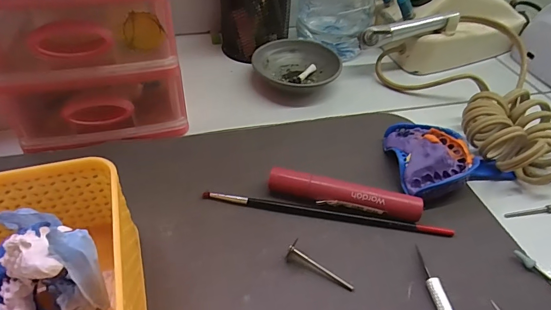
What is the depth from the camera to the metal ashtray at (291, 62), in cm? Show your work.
Edges: (251, 63), (342, 68)
True size parallel to the image plane ≈ 9.5 cm
Apparent size = √((342 − 251)² + (68 − 63)²) = 91 px
Focal length ≈ 360 px
Depth = focal length × true size ÷ apparent size = 360 × 9.5 ÷ 91 = 37.6 cm
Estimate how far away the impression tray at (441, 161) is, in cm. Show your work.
Edges: (384, 134), (515, 178)
True size parallel to the image plane ≈ 11.0 cm
Apparent size = √((515 − 384)² + (178 − 134)²) = 138 px
Depth = focal length × true size ÷ apparent size = 360 × 11.0 ÷ 138 = 28.7 cm
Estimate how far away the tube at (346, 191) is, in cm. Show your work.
Edges: (269, 176), (423, 211)
True size parallel to the image plane ≈ 11.1 cm
Apparent size = √((423 − 269)² + (211 − 176)²) = 158 px
Depth = focal length × true size ÷ apparent size = 360 × 11.1 ÷ 158 = 25.3 cm
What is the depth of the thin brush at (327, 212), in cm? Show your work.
Edges: (202, 194), (455, 234)
True size parallel to the image plane ≈ 17.8 cm
Apparent size = √((455 − 202)² + (234 − 194)²) = 256 px
Depth = focal length × true size ÷ apparent size = 360 × 17.8 ÷ 256 = 25.0 cm
